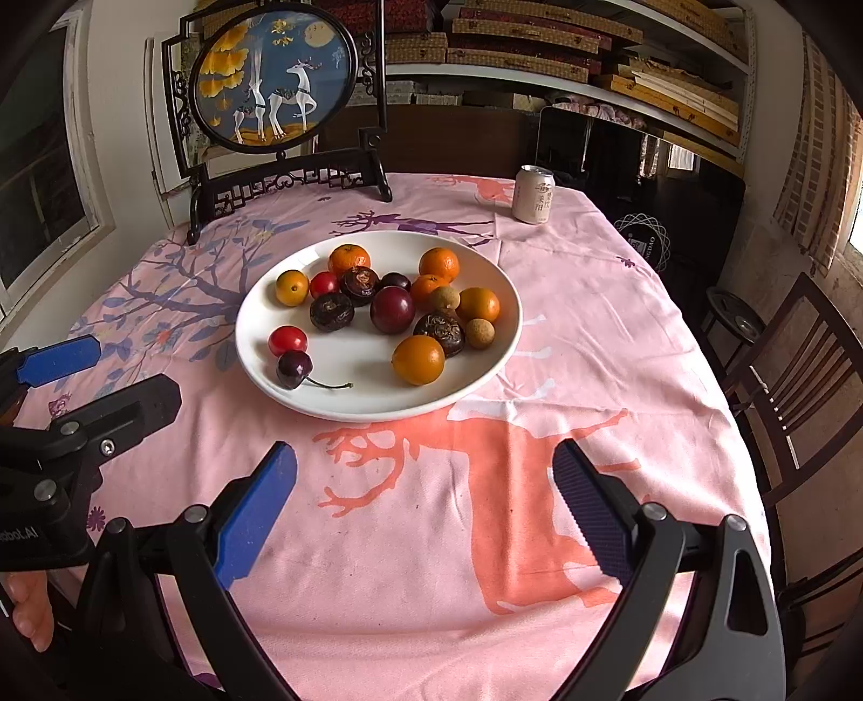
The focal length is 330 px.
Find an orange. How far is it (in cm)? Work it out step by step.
Pixel: (418, 358)
Endpoints: (398, 344), (440, 374)
Size in the image = sqrt((440 - 398)^2 + (374 - 344)^2) = 52 px
True size: about 3.7 cm
Distance = focal length * true size / size in the image = 330 * 3.7 / 52 = 23.5 cm
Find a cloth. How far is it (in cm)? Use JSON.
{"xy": [426, 561], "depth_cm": 16.6}
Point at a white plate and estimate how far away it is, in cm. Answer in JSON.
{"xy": [355, 354], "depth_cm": 27.3}
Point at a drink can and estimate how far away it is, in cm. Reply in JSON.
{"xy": [534, 183], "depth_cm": 44.6}
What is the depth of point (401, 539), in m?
0.18
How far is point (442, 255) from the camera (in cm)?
31.8
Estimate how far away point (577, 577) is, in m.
0.15
